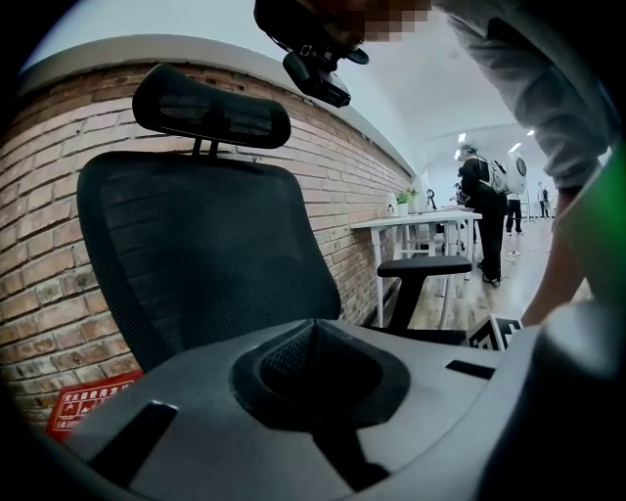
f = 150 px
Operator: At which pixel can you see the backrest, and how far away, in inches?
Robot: (197, 255), 9.3 inches
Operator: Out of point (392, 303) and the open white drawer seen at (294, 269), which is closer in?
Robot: Not visible.
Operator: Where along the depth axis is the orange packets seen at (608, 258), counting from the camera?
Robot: Not found.
